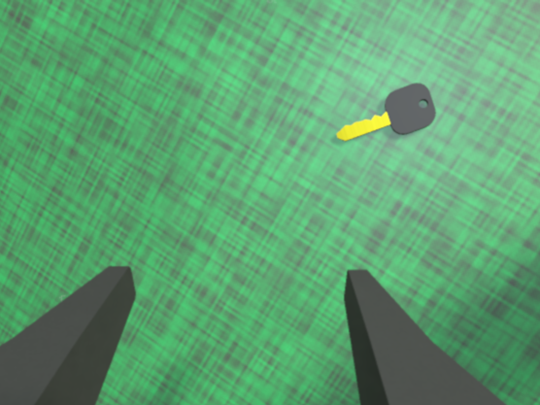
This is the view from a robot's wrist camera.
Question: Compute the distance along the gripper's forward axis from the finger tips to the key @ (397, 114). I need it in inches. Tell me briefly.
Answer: The approach depth from the fingertips to the key @ (397, 114) is about 3.7 inches.

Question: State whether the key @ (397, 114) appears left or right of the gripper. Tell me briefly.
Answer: To grasp the key @ (397, 114), the jaws have to slide right.

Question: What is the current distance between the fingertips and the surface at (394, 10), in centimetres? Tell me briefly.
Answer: From the end effector fingertips to the surface at (394, 10) it is 14.9 centimetres.

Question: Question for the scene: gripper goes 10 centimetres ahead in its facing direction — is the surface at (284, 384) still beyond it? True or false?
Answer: False

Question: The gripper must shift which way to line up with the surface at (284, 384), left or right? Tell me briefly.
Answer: Relative to the end effector, the surface at (284, 384) falls on the right.

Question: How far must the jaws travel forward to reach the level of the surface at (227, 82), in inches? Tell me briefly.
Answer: The gripper's remaining advance to be level with the surface at (227, 82) is 4.8 inches.

